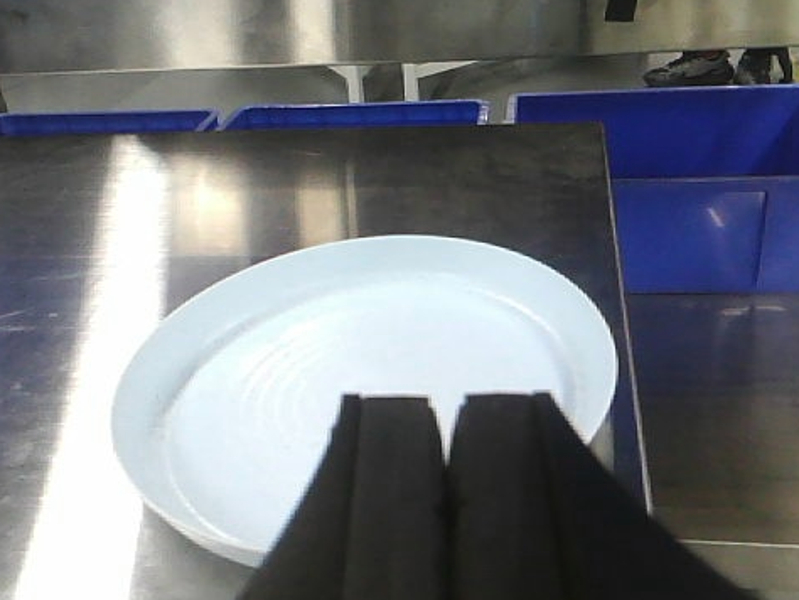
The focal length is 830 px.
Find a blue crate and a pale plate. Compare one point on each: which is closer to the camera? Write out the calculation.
Blue crate: pixel (747, 186), depth ≈ 101.4 cm
Pale plate: pixel (236, 381), depth ≈ 33.6 cm
Depths: 33.6 < 101.4
Closer: pale plate
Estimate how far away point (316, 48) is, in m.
0.566
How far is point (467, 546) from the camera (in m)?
0.084
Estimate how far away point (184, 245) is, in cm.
45.3
